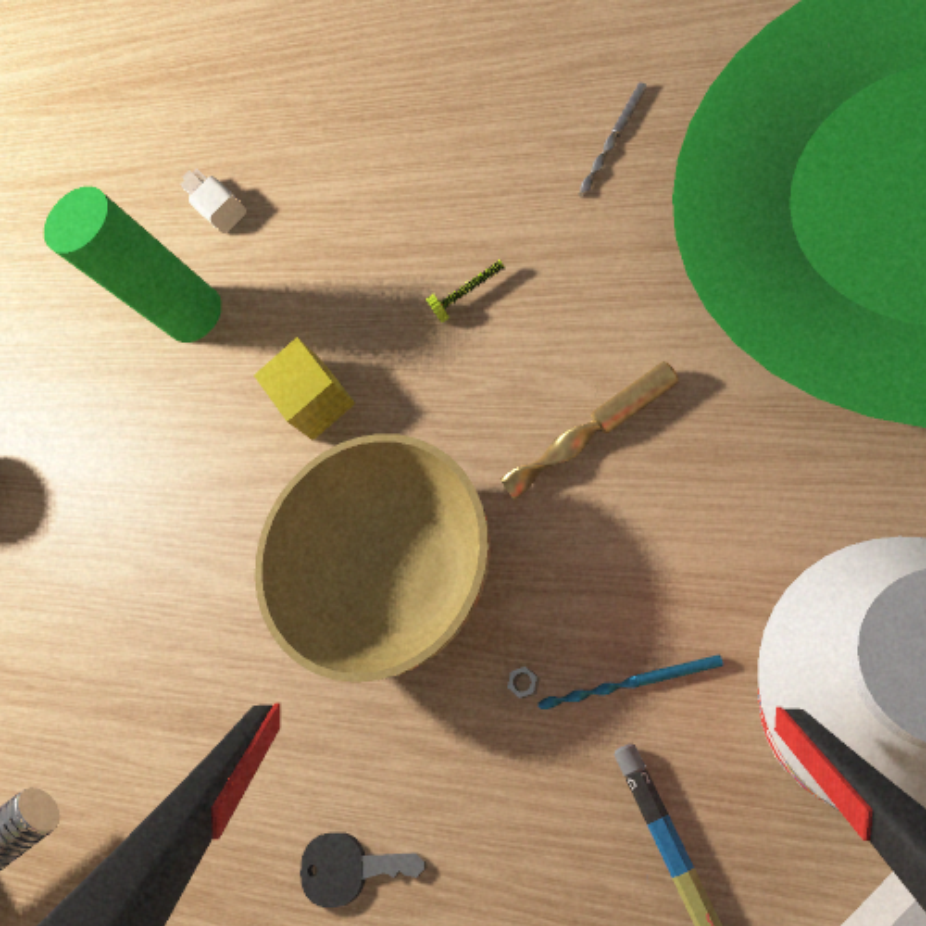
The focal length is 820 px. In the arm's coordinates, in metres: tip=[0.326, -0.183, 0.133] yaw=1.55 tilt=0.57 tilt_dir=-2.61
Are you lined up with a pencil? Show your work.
Pencil: pixel (684, 876)
Going straight down, the gripper lands at: (634, 738)
Error right in the picture ~ 0.014 m
Error up in the picture ~ -0.042 m
Picture right, in the arm's axes = (cos(yaw), sin(yaw)) = (cos(1.55), sin(1.55)) = (0.021, 1.000)
Picture up, in the arm's axes = (-sin(yaw), cos(yaw)) = (-1.000, 0.021)
Move = error right * picture right + error up * picture up = 0.014 * (0.021, 1.000) + (-0.042) * (-1.000, 0.021) = (0.042, 0.013) m
New position = tip + move = (0.326, -0.183) + (0.042, 0.013) = (0.368, -0.170) m
Length of the move = sqrt(0.042**2 + 0.013**2) = 0.044 m
Lined up (within 0.02 m)? 0.044 >= 0.02, so no
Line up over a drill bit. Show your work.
Drill bit: pixel (638, 680)
Going straight down, the gripper lands at: (634, 738)
Error right in the picture ~ 0.003 m
Error up in the picture ~ 0.018 m
Picture right, in the arm's axes = (cos(yaw), sin(yaw)) = (cos(1.55), sin(1.55)) = (0.021, 1.000)
Picture up, in the arm's axes = (-sin(yaw), cos(yaw)) = (-1.000, 0.021)
Move = error right * picture right + error up * picture up = 0.003 * (0.021, 1.000) + 0.018 * (-1.000, 0.021) = (-0.018, 0.003) m
New position = tip + move = (0.326, -0.183) + (-0.018, 0.003) = (0.308, -0.180) m
Length of the move = sqrt((-0.018)**2 + 0.003**2) = 0.018 m
Lined up before moving (within 0.02 m)? 0.018 < 0.02, so yes
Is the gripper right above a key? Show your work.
Key: pixel (349, 869)
Going straight down, the gripper lands at: (634, 738)
Error right in the picture ~ -0.101 m
Error up in the picture ~ -0.044 m
Picture right, in the arm's axes = (cos(yaw), sin(yaw)) = (cos(1.55), sin(1.55)) = (0.021, 1.000)
Picture up, in the arm's axes = (-sin(yaw), cos(yaw)) = (-1.000, 0.021)
Move = error right * picture right + error up * picture up = -0.101 * (0.021, 1.000) + (-0.044) * (-1.000, 0.021) = (0.042, -0.102) m
New position = tip + move = (0.326, -0.183) + (0.042, -0.102) = (0.368, -0.285) m
Length of the move = sqrt(0.042**2 + (-0.102)**2) = 0.110 m
Lined up (within 0.02 m)? 0.110 >= 0.02, so no
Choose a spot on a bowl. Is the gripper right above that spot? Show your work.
Bowl: pixel (373, 558)
Going straight down, the gripper lands at: (634, 738)
Error right in the picture ~ -0.098 m
Error up in the picture ~ 0.068 m
Picture right, in the arm's axes = (cos(yaw), sin(yaw)) = (cos(1.55), sin(1.55)) = (0.021, 1.000)
Picture up, in the arm's axes = (-sin(yaw), cos(yaw)) = (-1.000, 0.021)
Move = error right * picture right + error up * picture up = -0.098 * (0.021, 1.000) + 0.068 * (-1.000, 0.021) = (-0.070, -0.097) m
New position = tip + move = (0.326, -0.183) + (-0.070, -0.097) = (0.256, -0.280) m
Length of the move = sqrt((-0.070)**2 + (-0.097)**2) = 0.120 m
Lined up (within 0.02 m)? 0.120 >= 0.02, so no
